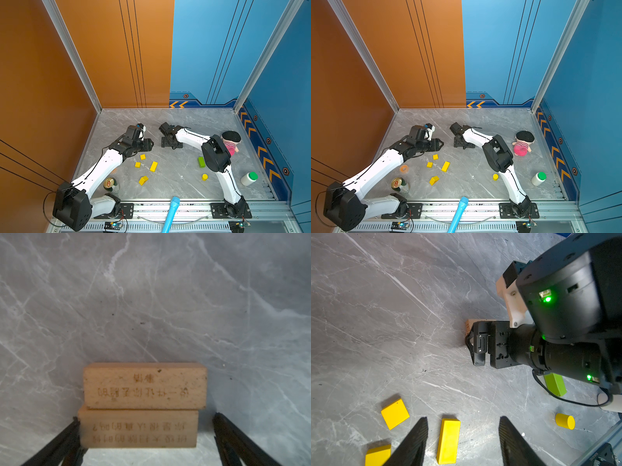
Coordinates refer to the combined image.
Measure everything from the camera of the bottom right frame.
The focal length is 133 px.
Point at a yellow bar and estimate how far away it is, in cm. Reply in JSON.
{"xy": [448, 440], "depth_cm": 22.3}
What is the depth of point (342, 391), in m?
0.189
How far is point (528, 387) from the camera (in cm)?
33.2
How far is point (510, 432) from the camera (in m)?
0.076
